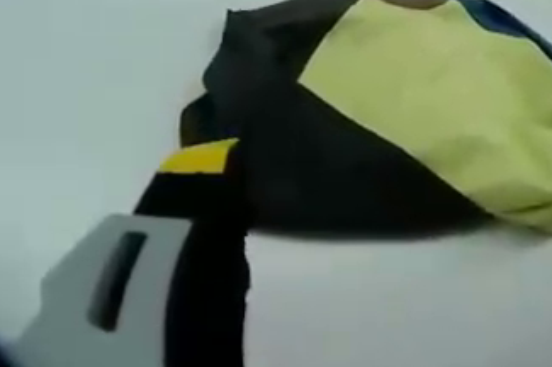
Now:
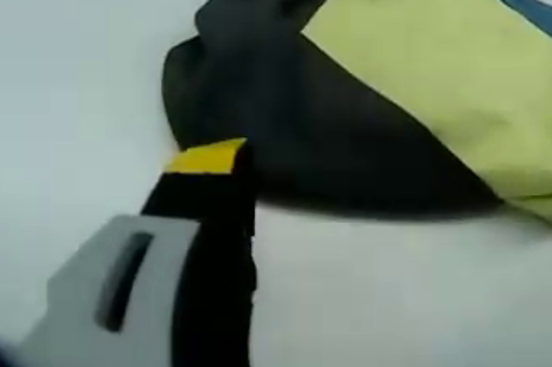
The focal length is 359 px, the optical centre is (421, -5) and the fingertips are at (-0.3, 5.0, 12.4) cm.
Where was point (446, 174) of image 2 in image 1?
[435, 198]
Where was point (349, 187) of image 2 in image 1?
[347, 215]
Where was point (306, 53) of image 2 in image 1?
[303, 100]
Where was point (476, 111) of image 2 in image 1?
[462, 137]
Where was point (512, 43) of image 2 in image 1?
[494, 67]
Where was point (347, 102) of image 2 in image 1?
[341, 142]
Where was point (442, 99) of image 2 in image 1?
[429, 129]
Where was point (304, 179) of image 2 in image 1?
[300, 209]
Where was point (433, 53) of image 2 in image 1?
[419, 87]
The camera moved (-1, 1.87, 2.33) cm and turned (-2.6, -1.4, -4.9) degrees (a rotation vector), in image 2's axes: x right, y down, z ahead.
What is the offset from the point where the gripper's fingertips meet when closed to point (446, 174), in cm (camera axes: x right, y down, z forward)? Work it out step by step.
Same point in image 1: (435, 198)
Lens distortion: too large to triangulate
Depth by eye ≈ 17.7 cm
Right of the camera ≈ 1.4 cm
Down from the camera ≈ 9.6 cm
From the fingertips = (right, down, depth) − fingertips = (1.4, 9.6, 17.7) − (-0.3, 5.0, 12.4) = (1.7, 4.6, 5.3) cm
Between the fingers? no
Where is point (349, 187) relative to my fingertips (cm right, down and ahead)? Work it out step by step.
Same point in image 1: (347, 215)
Lens distortion: too large to triangulate
Depth by eye ≈ 15.3 cm
Right of the camera ≈ -3.5 cm
Down from the camera ≈ 9.3 cm
From the fingertips = (right, down, depth) − fingertips = (-3.5, 9.3, 15.3) − (-0.3, 5.0, 12.4) = (-3.2, 4.3, 2.9) cm
Between the fingers? no
